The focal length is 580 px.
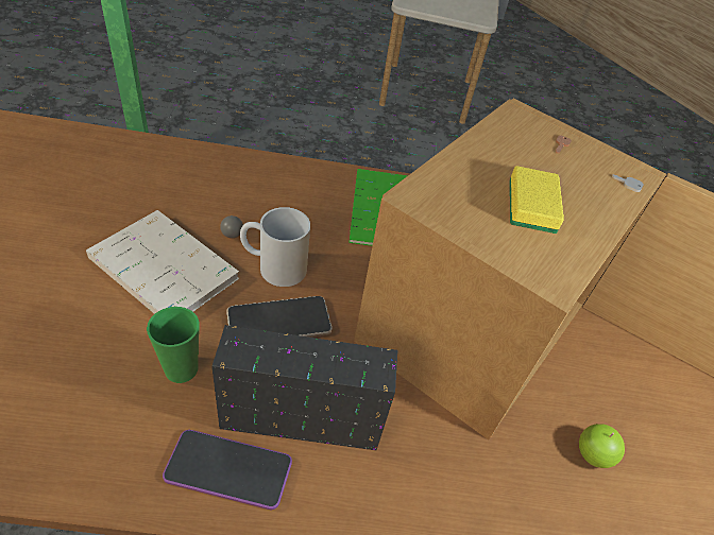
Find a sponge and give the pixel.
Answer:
[536,200]

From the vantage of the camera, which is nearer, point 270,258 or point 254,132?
point 270,258

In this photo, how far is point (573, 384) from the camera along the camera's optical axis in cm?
92.1

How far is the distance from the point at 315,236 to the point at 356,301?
0.167 m

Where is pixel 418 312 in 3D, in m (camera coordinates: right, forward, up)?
(0.082, 0.783, -0.061)

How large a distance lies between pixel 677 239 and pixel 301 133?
185.5 centimetres

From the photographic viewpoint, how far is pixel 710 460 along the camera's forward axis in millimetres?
858

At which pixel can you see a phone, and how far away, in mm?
[228,469], 761 mm

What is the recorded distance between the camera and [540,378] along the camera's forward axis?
3.024 feet

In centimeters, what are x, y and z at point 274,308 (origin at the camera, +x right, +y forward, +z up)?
(-13.2, 94.5, -6.6)

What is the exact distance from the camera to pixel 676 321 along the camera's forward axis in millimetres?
939

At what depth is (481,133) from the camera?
32.72 inches

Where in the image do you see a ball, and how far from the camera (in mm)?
[231, 226], 1020 mm

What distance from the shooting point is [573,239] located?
0.701 metres

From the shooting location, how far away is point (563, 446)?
0.846 metres

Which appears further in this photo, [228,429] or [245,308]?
[245,308]

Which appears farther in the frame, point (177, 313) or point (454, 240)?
point (177, 313)

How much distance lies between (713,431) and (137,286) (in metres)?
0.927

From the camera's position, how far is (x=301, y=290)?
0.987 metres

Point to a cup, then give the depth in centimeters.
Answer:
[173, 332], 83.4 centimeters

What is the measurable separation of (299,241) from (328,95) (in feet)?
6.386
